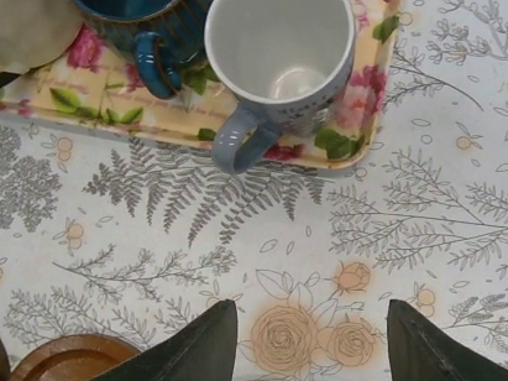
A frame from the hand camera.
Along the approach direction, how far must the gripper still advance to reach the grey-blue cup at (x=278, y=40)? 17.3 cm.
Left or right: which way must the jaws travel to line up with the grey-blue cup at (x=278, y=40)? Left.
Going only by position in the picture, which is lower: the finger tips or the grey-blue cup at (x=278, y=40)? The finger tips.
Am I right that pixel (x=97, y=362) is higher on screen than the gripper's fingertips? No.
